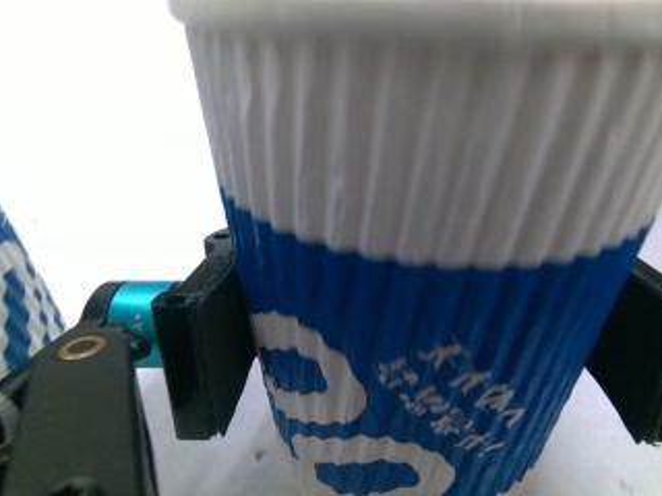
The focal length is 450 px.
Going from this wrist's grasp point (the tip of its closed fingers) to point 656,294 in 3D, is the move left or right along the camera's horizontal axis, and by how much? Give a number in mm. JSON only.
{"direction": "right", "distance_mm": 36}

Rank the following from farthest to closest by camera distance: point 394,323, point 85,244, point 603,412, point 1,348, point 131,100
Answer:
1. point 131,100
2. point 85,244
3. point 603,412
4. point 1,348
5. point 394,323

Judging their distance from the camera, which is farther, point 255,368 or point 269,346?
point 255,368

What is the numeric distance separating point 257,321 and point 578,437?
0.10 meters

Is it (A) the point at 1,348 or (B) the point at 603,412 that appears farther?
(B) the point at 603,412

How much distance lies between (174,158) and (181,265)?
6.0 centimetres

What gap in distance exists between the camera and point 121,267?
0.16 metres

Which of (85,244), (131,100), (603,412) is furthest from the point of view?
(131,100)

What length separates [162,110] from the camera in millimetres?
219

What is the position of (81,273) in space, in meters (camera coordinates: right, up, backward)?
(-0.081, -0.008, -0.154)

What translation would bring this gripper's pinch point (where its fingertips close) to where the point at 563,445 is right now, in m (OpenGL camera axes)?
(0.042, -0.045, -0.002)

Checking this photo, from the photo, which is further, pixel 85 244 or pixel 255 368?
pixel 85 244

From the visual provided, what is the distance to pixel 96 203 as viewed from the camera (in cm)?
17.6

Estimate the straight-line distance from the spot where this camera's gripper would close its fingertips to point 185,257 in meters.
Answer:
0.08

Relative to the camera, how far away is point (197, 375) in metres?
0.07

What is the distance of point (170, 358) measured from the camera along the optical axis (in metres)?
0.07

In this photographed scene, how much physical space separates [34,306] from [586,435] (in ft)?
0.46

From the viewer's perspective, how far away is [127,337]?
0.236 ft

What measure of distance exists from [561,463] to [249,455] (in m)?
0.08

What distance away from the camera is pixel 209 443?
0.12 meters

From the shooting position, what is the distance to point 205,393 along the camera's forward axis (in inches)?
3.03

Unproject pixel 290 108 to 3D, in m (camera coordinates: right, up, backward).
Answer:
(-0.004, 0.016, -0.051)

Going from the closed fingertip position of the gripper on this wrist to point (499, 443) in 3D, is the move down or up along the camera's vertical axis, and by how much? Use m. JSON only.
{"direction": "down", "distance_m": 0.025}

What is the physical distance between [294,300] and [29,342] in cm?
6.9

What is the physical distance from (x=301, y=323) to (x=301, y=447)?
3.0cm

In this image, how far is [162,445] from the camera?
0.383 ft

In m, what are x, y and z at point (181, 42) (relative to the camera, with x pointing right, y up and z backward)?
(-0.086, 0.120, -0.268)
